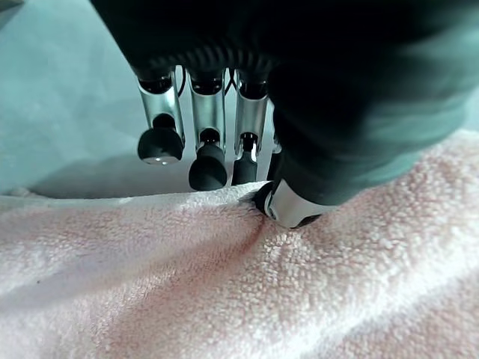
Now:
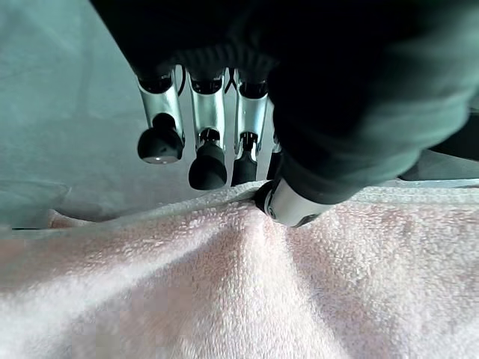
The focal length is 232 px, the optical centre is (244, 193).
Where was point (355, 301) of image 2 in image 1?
out of view
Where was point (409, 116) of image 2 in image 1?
on the gripper
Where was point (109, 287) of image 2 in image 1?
out of view
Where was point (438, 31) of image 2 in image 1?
on the gripper
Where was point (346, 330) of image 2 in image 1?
out of view
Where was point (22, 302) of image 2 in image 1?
out of view
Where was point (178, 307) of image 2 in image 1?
out of view
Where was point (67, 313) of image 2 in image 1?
out of view
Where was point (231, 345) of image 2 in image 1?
out of view
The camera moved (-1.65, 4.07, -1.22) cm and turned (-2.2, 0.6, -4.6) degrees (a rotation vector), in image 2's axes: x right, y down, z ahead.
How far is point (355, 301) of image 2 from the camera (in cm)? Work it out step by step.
In image 1: out of view, so can't triangulate
Depth ≈ 11.8 cm
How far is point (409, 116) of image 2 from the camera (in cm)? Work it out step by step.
In image 1: it moves with the camera, so can't triangulate
Depth ≈ 4.6 cm
